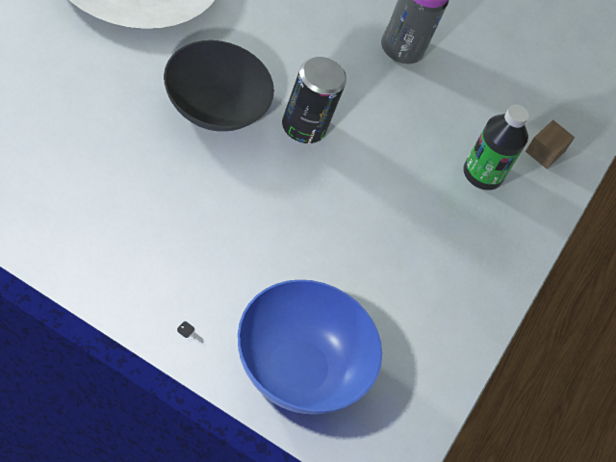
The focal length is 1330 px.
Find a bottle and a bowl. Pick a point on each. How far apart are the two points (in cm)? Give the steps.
Bottle: at (497, 148), depth ~ 184.7 cm
Bowl: at (218, 85), depth ~ 190.8 cm
Difference in the image plane ~ 40.3 cm
Depth difference = 190.8 - 184.7 = 6.1 cm
Distance = sqrt(difference in the image plane**2 + depth difference**2) = sqrt(40.3**2 + 6.1**2) = 40.8 cm
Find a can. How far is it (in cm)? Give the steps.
Pixel: (314, 99)
Edges: (291, 91), (335, 109)
Apparent size = sqrt((335 - 291)**2 + (109 - 91)**2) = 48 px
Physical size ~ 6.5 cm
Depth = focal length * physical size / apparent size = 1330 * 6.5 / 48 = 180.1 cm
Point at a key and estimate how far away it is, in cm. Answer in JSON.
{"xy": [189, 331], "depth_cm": 167.8}
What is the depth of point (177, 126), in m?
1.855
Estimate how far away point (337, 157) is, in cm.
189.2
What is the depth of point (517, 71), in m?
2.069
